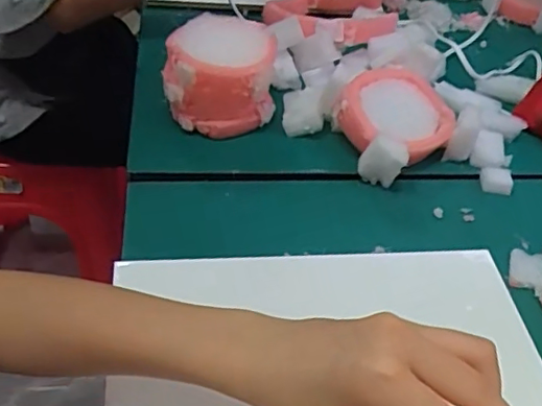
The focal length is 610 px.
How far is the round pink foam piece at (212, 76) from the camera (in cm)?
57.8
